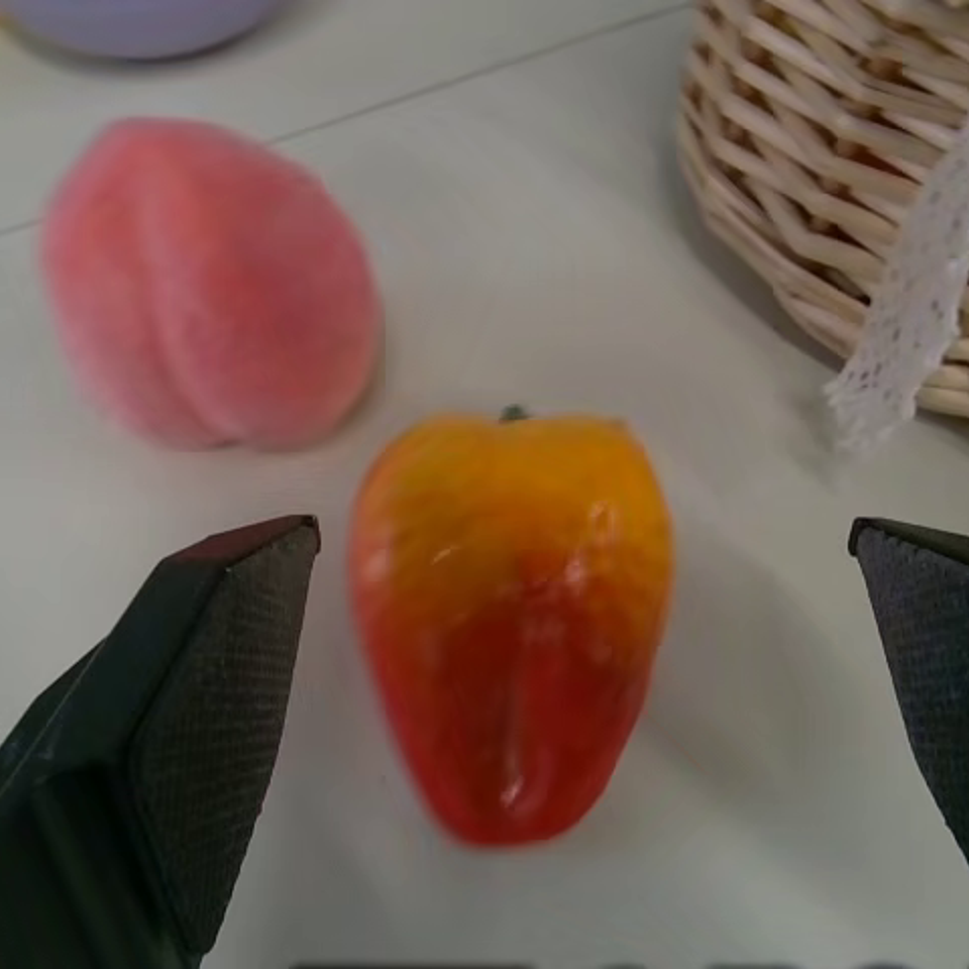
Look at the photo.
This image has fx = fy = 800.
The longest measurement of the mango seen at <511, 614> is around 67 millimetres.
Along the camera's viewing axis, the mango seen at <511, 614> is 113 millimetres out.
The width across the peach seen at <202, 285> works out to 64 millimetres.
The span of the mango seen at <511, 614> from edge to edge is 47 millimetres.
